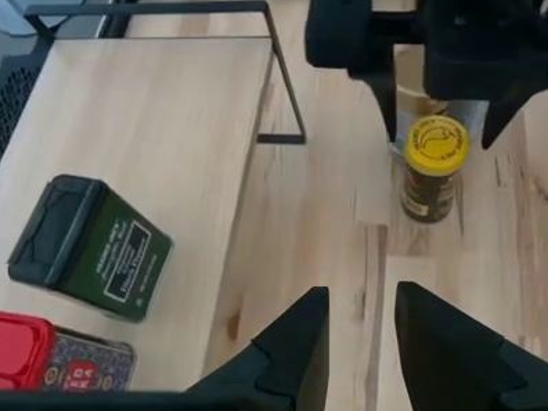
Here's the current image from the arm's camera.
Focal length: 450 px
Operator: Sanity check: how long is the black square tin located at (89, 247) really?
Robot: Around 81 mm long.
